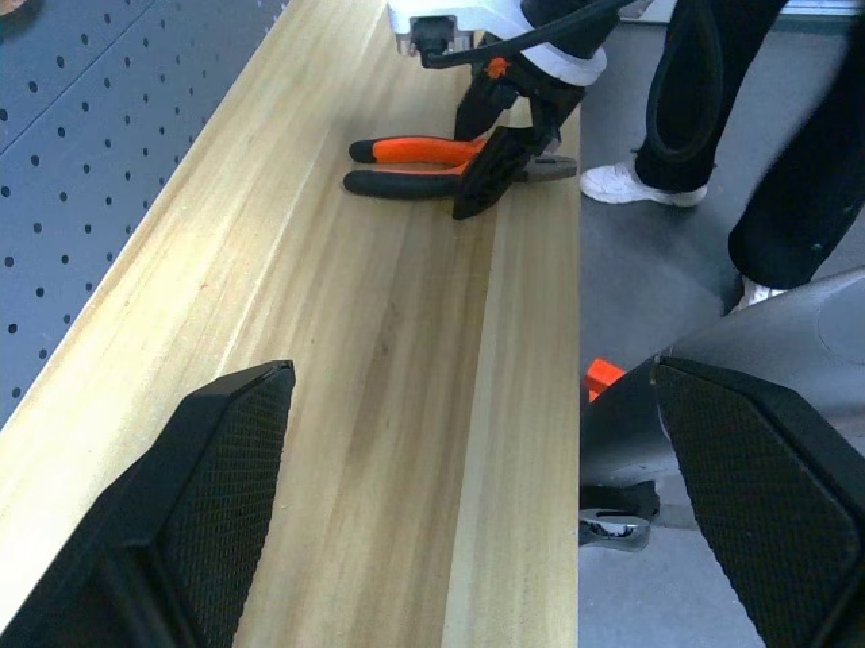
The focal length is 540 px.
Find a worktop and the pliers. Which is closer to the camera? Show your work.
Worktop: pixel (353, 339), depth: about 32.4 cm
Pliers: pixel (414, 149), depth: about 37.3 cm
Compare the depths: 32.4 < 37.3
Answer: worktop
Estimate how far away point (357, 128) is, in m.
0.43
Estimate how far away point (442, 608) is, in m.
0.24
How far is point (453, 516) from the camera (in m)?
0.27
